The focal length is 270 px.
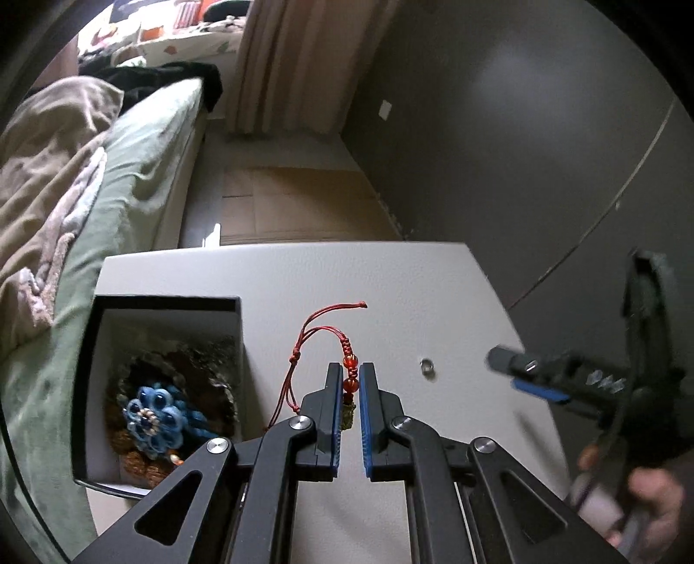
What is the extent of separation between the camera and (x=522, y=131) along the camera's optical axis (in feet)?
1.58

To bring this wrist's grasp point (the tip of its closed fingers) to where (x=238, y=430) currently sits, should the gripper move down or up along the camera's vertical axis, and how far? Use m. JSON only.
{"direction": "down", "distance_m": 0.046}

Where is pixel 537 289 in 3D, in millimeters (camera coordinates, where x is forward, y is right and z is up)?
(539, 464, 30)

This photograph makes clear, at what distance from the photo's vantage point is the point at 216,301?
140 millimetres

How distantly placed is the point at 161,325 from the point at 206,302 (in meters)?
0.04

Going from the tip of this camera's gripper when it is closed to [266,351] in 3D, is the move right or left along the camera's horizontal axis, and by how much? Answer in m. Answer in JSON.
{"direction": "left", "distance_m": 0.062}

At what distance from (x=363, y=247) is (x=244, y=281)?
13.0 centimetres

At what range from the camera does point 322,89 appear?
3.611 ft

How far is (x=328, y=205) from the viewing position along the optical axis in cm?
103.7

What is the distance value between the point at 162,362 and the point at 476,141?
87.4cm

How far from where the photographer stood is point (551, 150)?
424 millimetres

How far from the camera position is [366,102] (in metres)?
1.13

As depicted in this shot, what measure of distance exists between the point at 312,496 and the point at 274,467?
12.2cm

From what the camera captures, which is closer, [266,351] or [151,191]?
[266,351]

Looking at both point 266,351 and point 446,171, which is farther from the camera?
point 446,171

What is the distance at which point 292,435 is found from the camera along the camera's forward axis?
0.234ft

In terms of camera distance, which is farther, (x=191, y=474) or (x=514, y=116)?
(x=514, y=116)

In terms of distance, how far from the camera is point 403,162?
96.8 cm

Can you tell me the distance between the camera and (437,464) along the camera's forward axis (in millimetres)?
57

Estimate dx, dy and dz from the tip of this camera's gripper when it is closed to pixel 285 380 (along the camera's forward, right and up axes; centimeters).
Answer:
(5.0, -4.5, -2.1)

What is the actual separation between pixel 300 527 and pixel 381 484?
6.6 cm

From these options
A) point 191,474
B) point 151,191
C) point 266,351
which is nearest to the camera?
point 191,474

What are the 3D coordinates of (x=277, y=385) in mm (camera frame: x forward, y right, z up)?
(180, -51, -60)

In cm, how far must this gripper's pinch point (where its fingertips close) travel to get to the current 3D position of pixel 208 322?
9.4

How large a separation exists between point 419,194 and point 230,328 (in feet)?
3.02

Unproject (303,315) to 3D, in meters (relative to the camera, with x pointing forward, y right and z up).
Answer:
(0.217, -0.037, -0.011)

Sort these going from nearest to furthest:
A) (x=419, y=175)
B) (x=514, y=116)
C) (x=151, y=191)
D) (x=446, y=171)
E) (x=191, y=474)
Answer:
(x=191, y=474)
(x=151, y=191)
(x=514, y=116)
(x=446, y=171)
(x=419, y=175)
